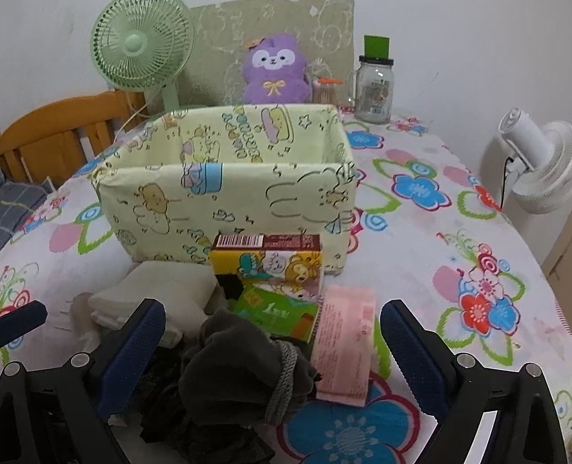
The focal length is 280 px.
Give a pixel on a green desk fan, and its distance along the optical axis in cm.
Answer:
[140, 40], 34.5 cm

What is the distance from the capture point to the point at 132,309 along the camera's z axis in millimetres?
140

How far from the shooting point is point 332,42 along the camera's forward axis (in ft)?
1.742

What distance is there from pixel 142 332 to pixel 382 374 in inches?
5.70

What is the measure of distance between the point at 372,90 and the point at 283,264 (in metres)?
0.456

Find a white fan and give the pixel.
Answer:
(543,165)

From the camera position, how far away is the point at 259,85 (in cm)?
49.9

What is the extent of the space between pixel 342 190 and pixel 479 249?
18.5 centimetres

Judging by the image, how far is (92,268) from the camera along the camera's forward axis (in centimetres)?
22.8

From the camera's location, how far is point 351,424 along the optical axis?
13.0cm

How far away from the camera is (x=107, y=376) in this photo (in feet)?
0.193

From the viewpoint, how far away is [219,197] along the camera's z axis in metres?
0.174

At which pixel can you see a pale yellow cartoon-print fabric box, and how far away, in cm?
(230, 192), 17.1 cm

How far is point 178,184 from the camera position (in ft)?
0.548

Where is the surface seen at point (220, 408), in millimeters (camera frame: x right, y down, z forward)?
(-27, 77, 99)

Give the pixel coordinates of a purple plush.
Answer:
(275, 69)

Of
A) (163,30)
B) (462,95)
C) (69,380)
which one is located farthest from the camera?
(462,95)

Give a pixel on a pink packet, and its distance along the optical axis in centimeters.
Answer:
(346, 348), 16.2 centimeters

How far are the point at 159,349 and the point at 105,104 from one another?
2.513 feet

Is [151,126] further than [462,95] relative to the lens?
No

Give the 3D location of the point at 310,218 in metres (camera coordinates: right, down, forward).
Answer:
(0.016, -0.009, 0.183)

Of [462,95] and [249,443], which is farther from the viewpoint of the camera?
[462,95]
